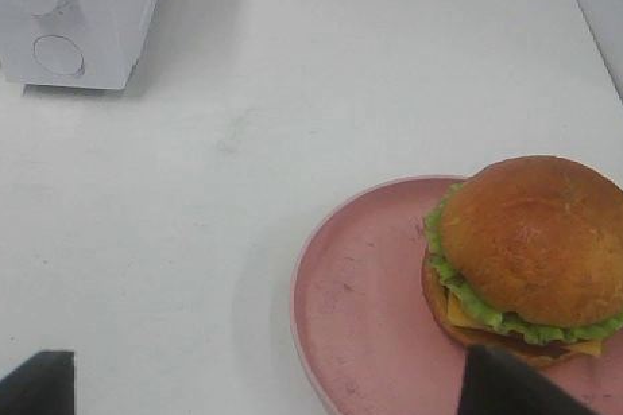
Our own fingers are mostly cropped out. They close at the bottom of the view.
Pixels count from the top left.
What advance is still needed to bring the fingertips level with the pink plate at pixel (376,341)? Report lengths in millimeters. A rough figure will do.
Approx. 239 mm.

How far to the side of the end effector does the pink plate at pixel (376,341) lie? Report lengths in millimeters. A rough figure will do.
Right 68 mm.

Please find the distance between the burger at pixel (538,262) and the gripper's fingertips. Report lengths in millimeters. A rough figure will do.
Approx. 248 mm.

